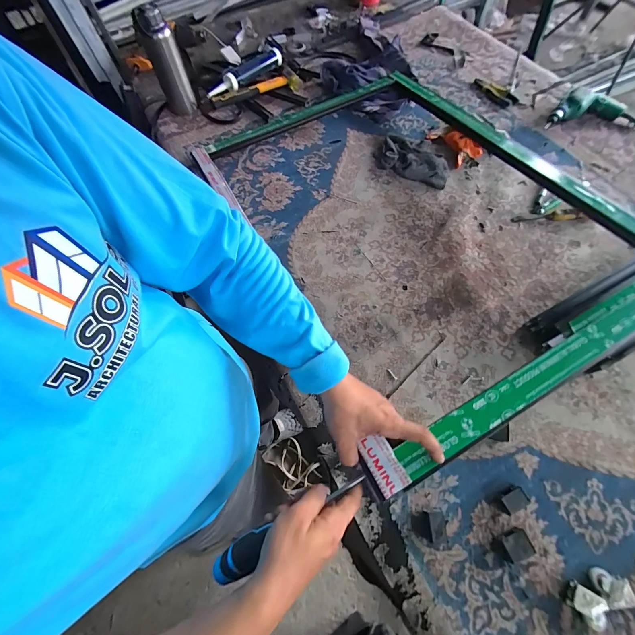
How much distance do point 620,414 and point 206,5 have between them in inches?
84.37

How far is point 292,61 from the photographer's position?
107.0cm

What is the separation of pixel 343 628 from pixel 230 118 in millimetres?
1730

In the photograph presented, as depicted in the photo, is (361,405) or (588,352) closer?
(361,405)

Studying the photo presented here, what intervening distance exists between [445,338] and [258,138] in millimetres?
777

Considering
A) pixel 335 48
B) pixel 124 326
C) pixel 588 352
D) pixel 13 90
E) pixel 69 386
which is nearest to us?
pixel 13 90

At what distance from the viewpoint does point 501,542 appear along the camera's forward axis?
1.586ft

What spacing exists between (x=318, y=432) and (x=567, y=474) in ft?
1.435

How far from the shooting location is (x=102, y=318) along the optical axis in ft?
0.683

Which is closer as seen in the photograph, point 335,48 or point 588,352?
point 588,352

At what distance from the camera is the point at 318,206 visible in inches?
31.07

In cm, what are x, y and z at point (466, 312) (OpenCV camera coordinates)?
(32.6, -1.0, 65.6)

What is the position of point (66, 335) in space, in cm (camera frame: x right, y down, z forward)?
(-15.6, 1.1, 18.6)

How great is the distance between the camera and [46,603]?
0.183 m

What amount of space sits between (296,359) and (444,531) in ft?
1.275

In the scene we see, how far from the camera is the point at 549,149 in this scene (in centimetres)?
89.9

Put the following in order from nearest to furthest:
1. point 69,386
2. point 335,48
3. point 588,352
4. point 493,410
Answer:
1. point 69,386
2. point 493,410
3. point 588,352
4. point 335,48

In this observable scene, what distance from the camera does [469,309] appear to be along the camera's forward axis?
65.8cm

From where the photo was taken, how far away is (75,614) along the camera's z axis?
22.0 cm

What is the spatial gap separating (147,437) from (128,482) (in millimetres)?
34

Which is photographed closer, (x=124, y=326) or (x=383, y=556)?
(x=124, y=326)

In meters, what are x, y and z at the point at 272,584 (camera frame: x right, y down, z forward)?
(-0.040, 0.238, 0.271)

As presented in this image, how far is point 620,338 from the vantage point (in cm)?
45.7
